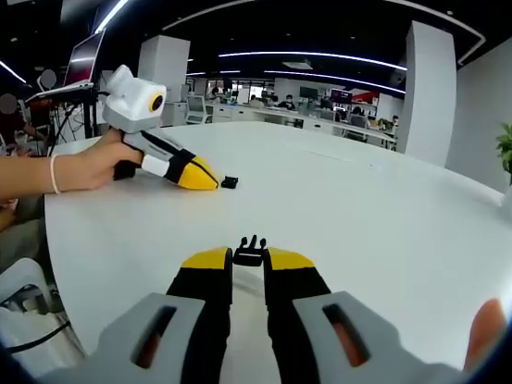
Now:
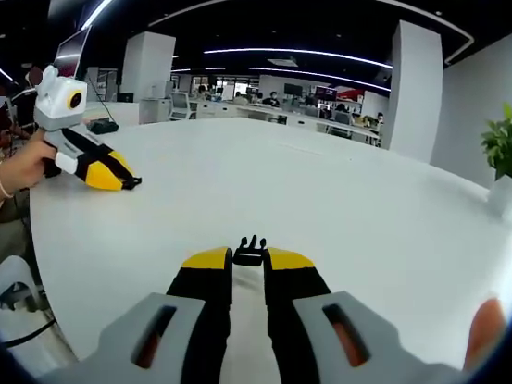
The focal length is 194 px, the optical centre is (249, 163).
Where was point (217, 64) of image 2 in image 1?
[232, 67]
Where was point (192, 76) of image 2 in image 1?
[207, 79]
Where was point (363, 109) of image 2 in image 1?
[378, 112]
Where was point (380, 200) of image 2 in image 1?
[398, 204]
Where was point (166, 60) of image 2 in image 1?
[181, 64]
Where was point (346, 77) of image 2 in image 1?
[361, 79]
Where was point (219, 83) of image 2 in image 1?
[235, 87]
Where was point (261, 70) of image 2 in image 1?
[276, 73]
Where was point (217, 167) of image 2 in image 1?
[234, 170]
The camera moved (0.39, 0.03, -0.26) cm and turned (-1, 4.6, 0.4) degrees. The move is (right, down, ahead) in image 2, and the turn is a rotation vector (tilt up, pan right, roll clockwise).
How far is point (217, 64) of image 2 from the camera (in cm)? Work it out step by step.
In image 1: (232, 67)
Lens distortion: too large to triangulate
Depth ≈ 481.6 cm
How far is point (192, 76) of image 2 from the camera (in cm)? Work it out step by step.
In image 1: (207, 79)
Lens distortion: too large to triangulate
Depth ≈ 495.4 cm
